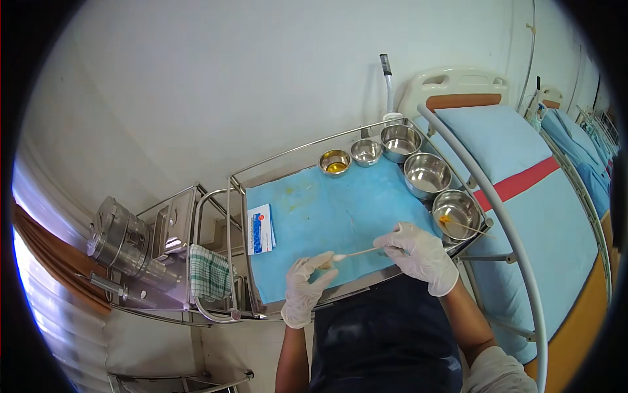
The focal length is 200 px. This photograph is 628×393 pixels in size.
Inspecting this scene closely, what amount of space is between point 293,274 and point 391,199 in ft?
0.92

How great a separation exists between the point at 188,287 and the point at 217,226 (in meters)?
1.11

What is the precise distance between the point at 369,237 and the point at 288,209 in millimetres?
213

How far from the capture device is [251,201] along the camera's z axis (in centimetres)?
54.5

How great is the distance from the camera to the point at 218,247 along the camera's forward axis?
1.42 metres

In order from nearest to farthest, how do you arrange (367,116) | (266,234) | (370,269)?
(370,269)
(266,234)
(367,116)

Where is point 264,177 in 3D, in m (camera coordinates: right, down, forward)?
(-0.175, -0.068, 0.607)

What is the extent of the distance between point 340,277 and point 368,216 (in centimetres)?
15.0

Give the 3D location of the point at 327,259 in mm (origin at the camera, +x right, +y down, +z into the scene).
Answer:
(13, 109, 356)

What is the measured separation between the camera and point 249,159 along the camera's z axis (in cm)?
111.3

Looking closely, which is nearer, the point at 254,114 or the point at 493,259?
the point at 493,259

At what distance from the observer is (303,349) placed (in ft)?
1.09

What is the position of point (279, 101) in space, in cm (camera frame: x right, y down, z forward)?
(-21.9, -53.4, 97.9)

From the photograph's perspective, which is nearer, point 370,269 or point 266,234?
point 370,269

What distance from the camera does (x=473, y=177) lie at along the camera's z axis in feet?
1.42

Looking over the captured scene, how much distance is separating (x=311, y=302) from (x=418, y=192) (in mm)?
336

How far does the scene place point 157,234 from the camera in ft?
1.85

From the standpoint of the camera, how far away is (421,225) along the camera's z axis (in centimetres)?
40.5

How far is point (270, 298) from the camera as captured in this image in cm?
38.9

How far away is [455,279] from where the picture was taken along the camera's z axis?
0.806ft

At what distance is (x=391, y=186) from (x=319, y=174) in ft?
0.64

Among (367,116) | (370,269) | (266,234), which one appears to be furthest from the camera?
(367,116)
